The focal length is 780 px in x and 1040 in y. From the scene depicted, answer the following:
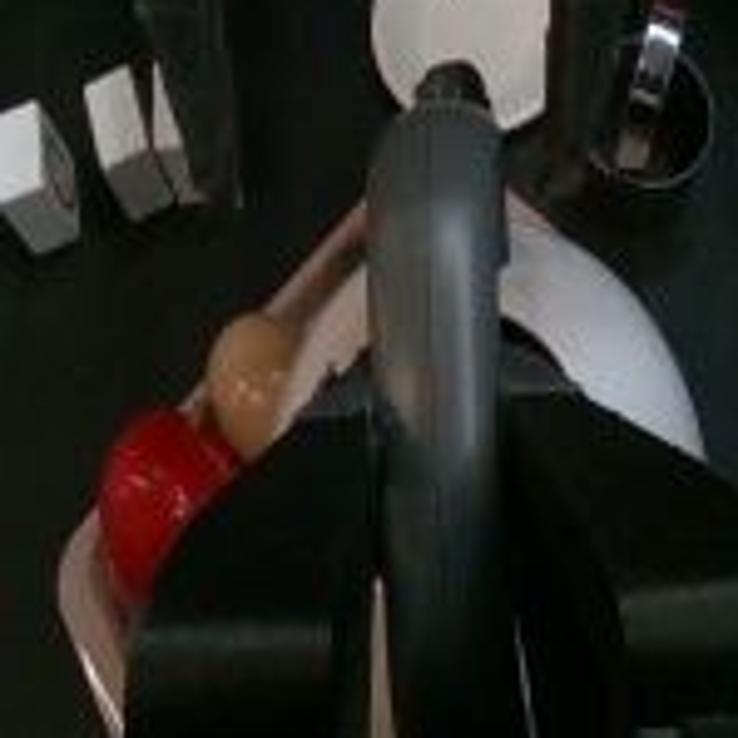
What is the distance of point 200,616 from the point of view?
0.076 metres

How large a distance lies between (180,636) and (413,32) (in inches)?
15.13

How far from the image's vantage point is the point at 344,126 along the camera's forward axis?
41.1 cm

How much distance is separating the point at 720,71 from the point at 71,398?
350 millimetres

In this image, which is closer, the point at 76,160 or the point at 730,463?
the point at 730,463

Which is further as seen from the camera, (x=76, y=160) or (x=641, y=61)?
(x=76, y=160)

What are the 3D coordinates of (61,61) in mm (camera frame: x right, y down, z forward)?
(-181, -135, 452)

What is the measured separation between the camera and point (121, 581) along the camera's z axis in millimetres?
305

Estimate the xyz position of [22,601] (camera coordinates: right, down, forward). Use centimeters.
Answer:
(-15.0, 7.5, 34.5)

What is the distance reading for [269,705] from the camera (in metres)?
0.073

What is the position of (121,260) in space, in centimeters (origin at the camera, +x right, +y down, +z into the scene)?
(-12.6, -4.2, 39.9)

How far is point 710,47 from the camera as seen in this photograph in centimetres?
40.0

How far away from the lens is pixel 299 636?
0.244ft

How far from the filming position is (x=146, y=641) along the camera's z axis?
0.075m

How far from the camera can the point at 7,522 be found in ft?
1.176

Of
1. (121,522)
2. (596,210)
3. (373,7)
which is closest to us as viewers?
(121,522)

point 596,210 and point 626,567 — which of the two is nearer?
point 626,567

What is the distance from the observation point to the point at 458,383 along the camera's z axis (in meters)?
0.109

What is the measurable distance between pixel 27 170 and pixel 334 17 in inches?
6.99

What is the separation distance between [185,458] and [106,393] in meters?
0.089

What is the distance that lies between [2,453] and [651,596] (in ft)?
1.168

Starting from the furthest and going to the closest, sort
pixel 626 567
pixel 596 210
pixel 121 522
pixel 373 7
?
pixel 373 7, pixel 596 210, pixel 121 522, pixel 626 567

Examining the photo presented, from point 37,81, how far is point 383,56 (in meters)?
0.204
